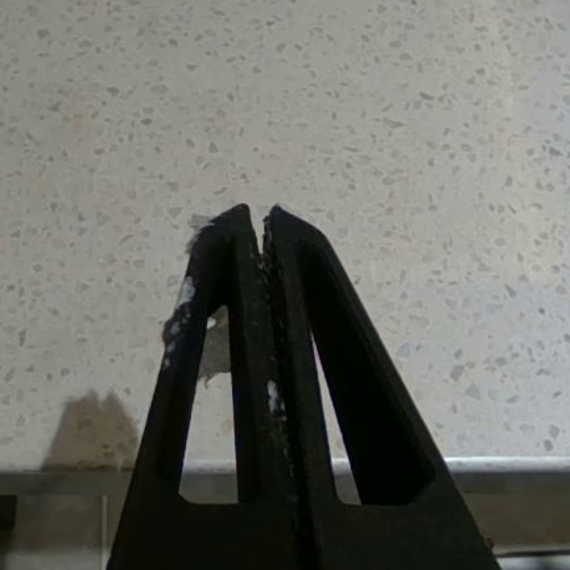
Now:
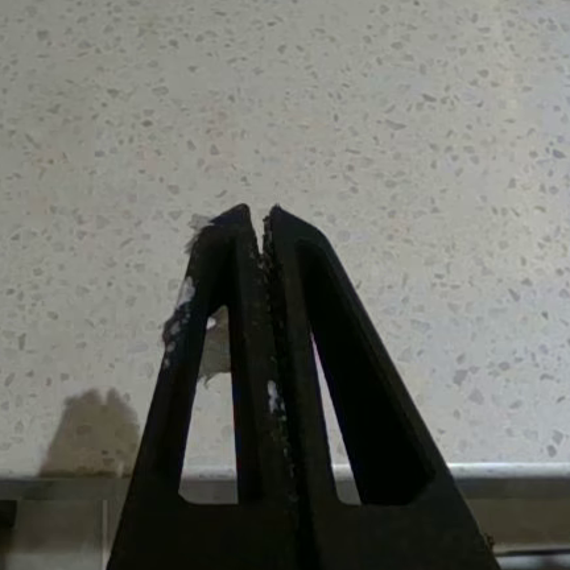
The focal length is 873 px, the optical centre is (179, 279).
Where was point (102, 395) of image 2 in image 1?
[102, 390]
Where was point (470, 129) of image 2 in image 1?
[467, 128]
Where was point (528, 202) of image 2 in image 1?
[525, 199]
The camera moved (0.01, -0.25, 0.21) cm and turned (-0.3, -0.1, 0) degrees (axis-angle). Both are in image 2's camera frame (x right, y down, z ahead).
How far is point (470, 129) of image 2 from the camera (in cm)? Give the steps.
Match in image 1: (467, 128)
Lens distortion: small
Without the rotation = (467, 128) rotated by (0.3, 0.1, 0) degrees = (469, 123)
Parallax in y = 123 - 129 = -6 px, too small to triangulate
Depth by eye: about 30.6 cm
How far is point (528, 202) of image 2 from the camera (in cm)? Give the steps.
Match in image 1: (525, 199)
Lens distortion: small
Without the rotation = (525, 199) rotated by (0.3, 0.1, 0) degrees = (527, 194)
Parallax in y = 194 - 202 = -8 px, too small to triangulate
Depth by eye: about 29.3 cm
